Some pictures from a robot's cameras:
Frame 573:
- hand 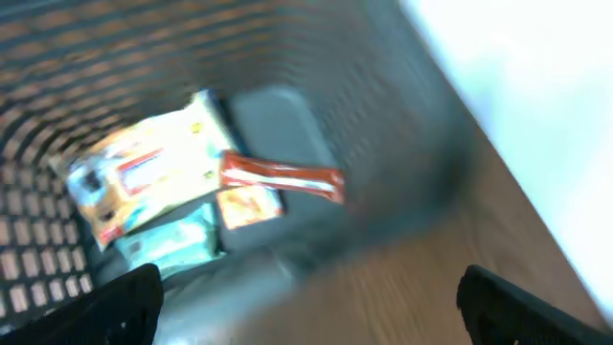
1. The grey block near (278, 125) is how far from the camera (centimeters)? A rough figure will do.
48 cm.
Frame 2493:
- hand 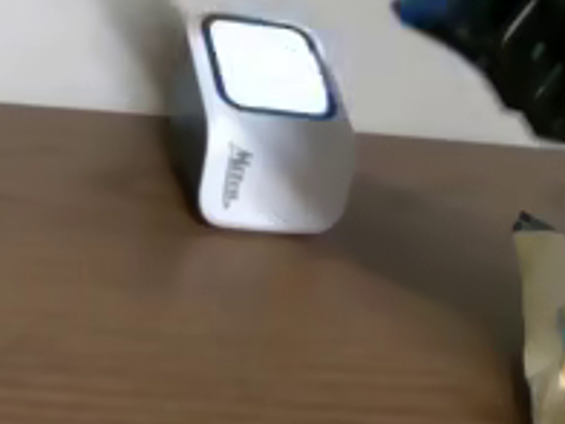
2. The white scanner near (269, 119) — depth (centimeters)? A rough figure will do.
51 cm.
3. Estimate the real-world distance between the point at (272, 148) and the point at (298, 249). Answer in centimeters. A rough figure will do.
6 cm.
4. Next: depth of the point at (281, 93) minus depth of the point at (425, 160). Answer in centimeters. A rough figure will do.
-17 cm.
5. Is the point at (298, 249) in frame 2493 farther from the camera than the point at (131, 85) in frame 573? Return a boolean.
True
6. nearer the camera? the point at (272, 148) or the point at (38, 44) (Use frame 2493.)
The point at (272, 148).
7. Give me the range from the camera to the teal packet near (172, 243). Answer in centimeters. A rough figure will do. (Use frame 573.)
39 cm.
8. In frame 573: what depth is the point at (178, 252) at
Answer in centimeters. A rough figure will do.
39 cm.
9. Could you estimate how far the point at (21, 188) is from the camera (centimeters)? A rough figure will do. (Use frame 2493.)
51 cm.
